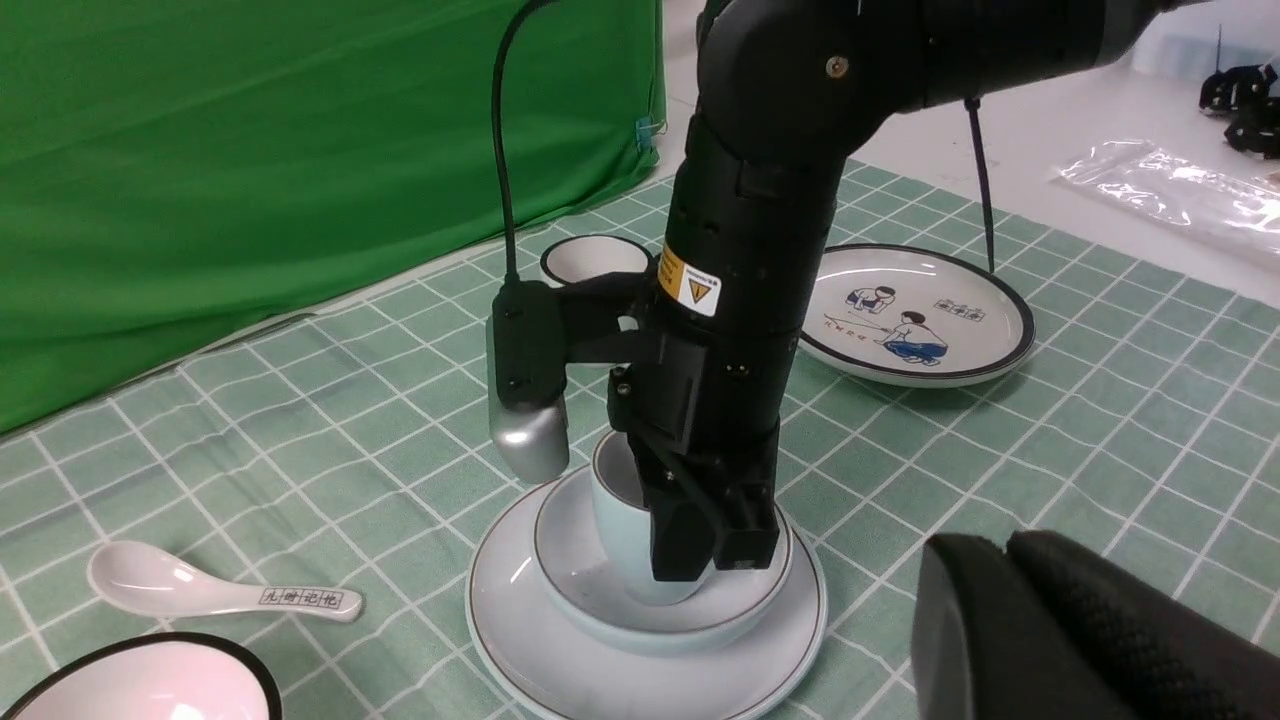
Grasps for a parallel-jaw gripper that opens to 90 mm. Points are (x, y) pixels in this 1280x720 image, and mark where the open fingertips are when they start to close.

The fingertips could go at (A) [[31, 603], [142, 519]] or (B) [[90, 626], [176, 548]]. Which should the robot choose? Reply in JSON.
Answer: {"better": "B", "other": "misses"}

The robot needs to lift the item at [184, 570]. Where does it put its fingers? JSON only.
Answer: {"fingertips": [[87, 648], [197, 537]]}

